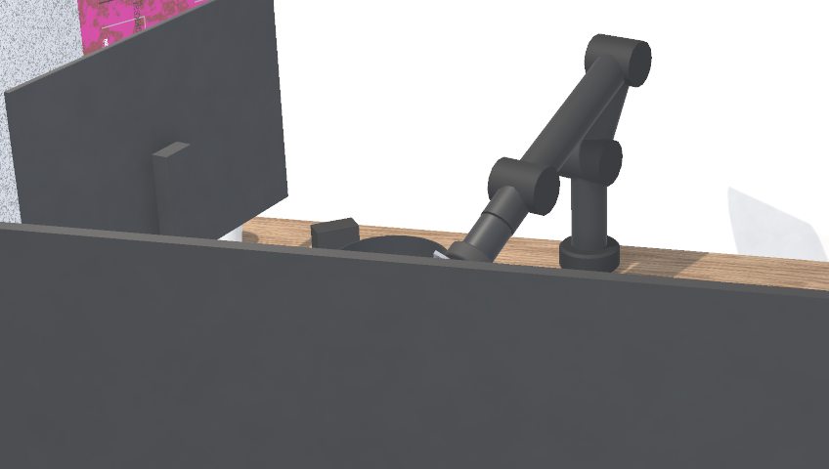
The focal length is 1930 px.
In this image, the depth of the monitor located at (157, 128) is roughly 2.6 meters.
The surface at (127, 49) lies at roughly 2.5 meters from the camera.
The distance between the lens and the surface at (744, 368) is 2.1 meters.
